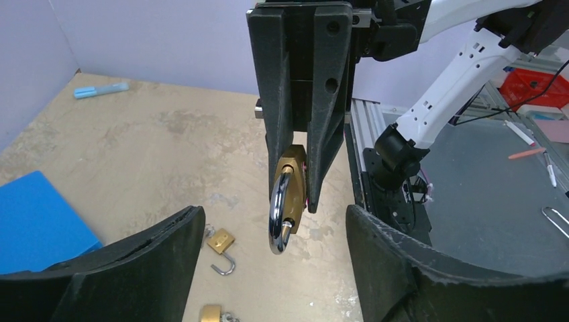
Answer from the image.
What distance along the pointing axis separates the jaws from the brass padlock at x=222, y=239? About 6.0 inches
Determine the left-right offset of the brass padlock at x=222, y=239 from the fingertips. Left: 4.1 inches
